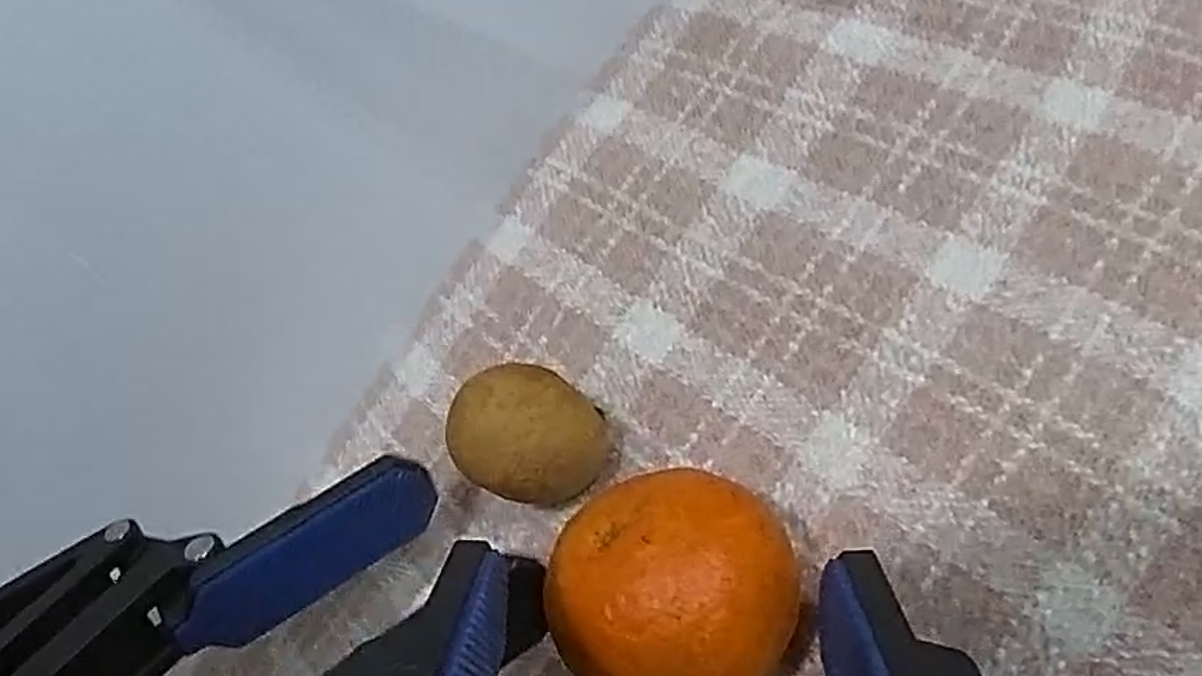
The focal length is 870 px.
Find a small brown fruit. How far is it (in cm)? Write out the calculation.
Position in the image: (523, 434)
Edges: (450, 407), (607, 459)
Span in pixels = √((607 − 450)² + (459 − 407)²) = 165 px
True span ≈ 3.0 cm
Distance = focal length × true span / span in pixels = 870 × 3.0 / 165 = 15.8 cm
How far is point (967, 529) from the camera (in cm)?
12.0
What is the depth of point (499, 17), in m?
0.199
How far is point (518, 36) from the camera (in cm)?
20.4
